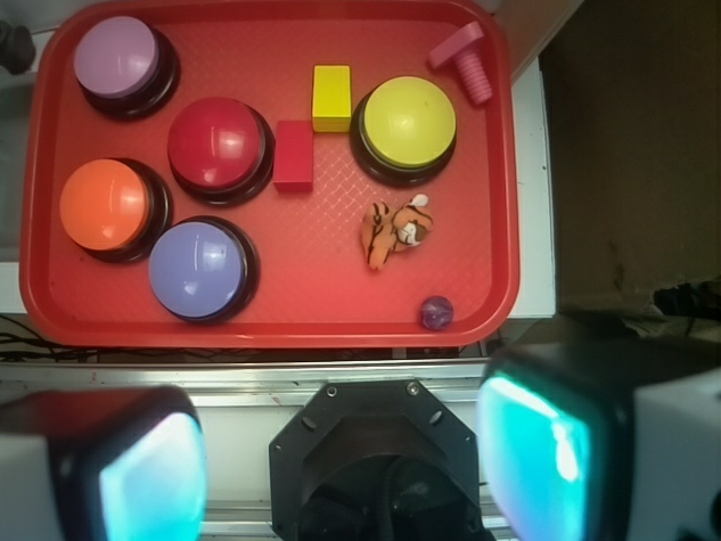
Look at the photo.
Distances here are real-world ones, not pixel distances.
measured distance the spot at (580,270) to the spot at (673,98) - 0.147 m
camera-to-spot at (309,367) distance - 0.291 m
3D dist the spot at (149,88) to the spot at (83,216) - 0.118 m
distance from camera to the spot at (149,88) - 0.292 m
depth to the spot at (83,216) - 0.269 m
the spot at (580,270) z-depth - 0.323 m
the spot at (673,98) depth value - 0.256 m
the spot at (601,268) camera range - 0.322 m
